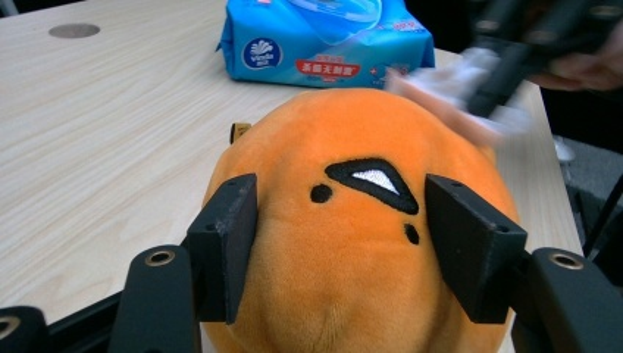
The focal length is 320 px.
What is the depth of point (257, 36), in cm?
27.6
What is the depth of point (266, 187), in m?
0.092
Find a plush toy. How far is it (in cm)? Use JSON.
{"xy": [347, 291], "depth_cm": 7.5}
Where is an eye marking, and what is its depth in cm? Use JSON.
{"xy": [371, 175], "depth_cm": 8.8}
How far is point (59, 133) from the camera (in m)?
0.228
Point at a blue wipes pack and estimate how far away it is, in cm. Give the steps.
Location: (315, 43)
Edge pixels: (219, 44), (432, 44)
Span in the image = 432 - 219 = 213 px
True span ≈ 19.6 cm
Distance from the camera = focal length · true span / span in the image = 320 · 19.6 / 213 = 29.4 cm
